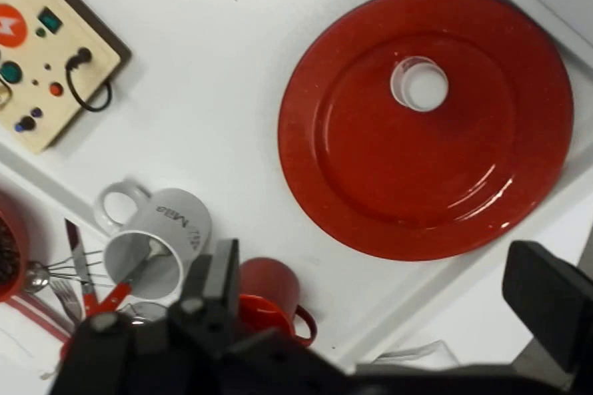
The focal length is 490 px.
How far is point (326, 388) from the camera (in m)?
0.084
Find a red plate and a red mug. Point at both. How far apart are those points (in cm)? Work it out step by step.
Red plate: pixel (414, 184), depth ≈ 48.4 cm
Red mug: pixel (269, 288), depth ≈ 49.8 cm
Gap across the image ≈ 17.9 cm
Depth gap = 49.8 − 48.4 = 1.4 cm
Total distance = √(gap across the image² + depth gap²) = √(17.9² + 1.4²) = 18.0 cm
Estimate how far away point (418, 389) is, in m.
0.092
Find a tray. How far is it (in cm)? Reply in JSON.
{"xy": [219, 34], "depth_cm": 46.3}
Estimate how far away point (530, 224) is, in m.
0.474
